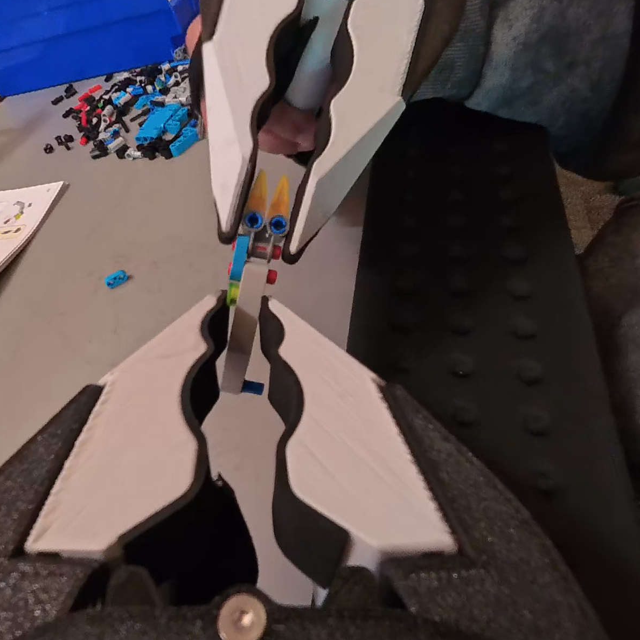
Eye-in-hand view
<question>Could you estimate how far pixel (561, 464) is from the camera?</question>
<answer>16.3 centimetres</answer>
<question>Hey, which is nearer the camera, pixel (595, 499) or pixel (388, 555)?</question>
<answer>Pixel (388, 555)</answer>
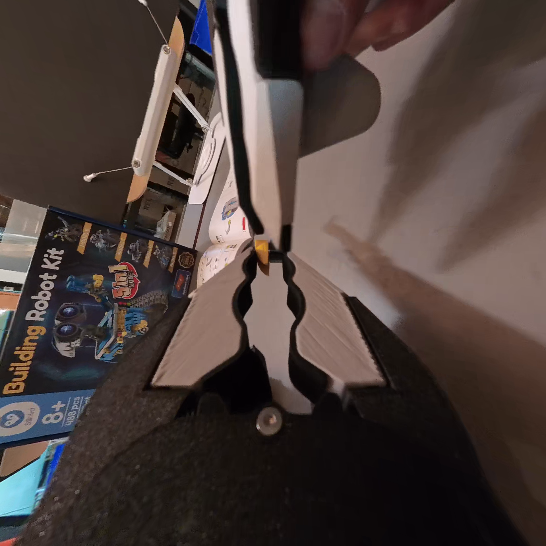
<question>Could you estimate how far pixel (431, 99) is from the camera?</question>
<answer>14.3 centimetres</answer>
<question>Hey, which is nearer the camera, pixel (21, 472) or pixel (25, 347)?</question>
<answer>Pixel (25, 347)</answer>
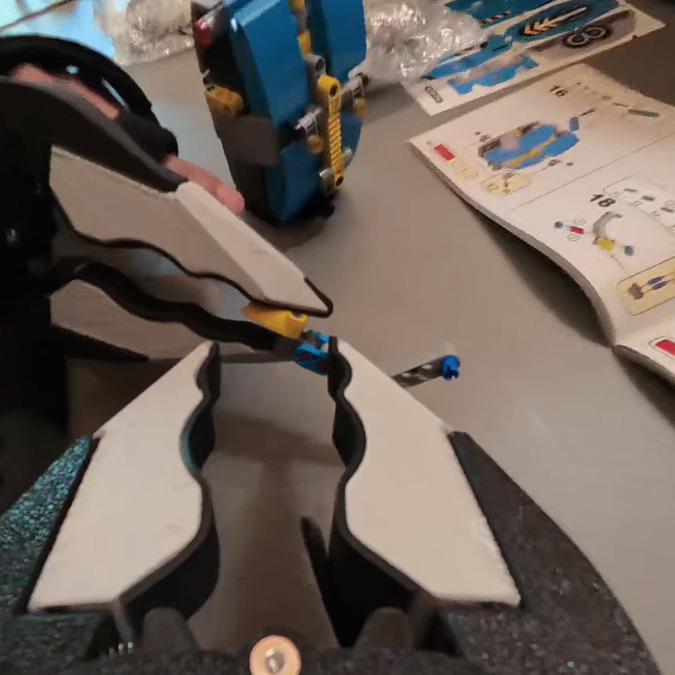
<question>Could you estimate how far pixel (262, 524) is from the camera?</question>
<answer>17.9 centimetres</answer>
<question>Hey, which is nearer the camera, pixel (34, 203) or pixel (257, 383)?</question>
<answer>Pixel (34, 203)</answer>
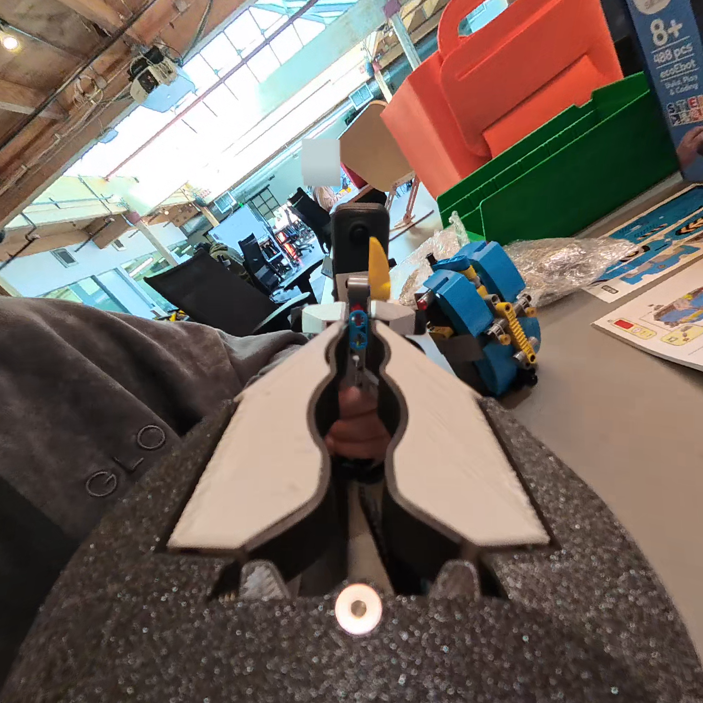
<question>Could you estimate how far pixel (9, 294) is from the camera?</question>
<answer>478.0 centimetres</answer>
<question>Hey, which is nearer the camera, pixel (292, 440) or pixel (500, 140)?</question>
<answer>Pixel (292, 440)</answer>
